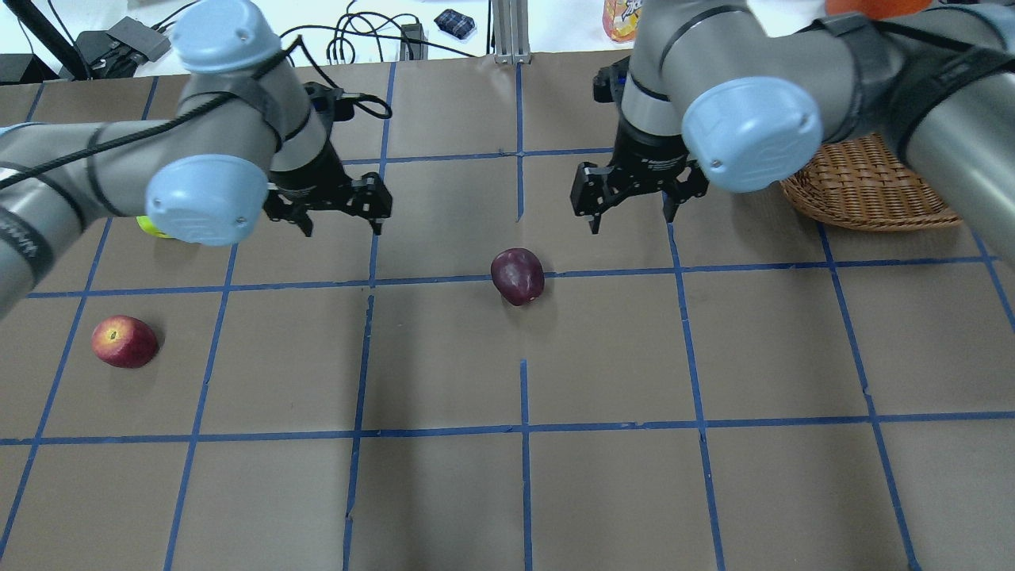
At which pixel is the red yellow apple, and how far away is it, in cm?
(120, 341), 80.6 cm
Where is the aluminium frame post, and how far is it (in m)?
(510, 17), 0.977 m
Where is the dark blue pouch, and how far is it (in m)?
(456, 24), 1.209 m
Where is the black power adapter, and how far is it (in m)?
(414, 44), 1.172 m
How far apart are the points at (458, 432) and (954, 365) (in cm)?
71.7
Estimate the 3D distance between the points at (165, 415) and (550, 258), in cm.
63.2
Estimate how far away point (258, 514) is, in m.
0.759
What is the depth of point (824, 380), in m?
0.795
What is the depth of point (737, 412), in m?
0.777
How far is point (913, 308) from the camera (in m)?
0.829
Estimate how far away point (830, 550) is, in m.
0.703
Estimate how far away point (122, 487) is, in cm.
78.0
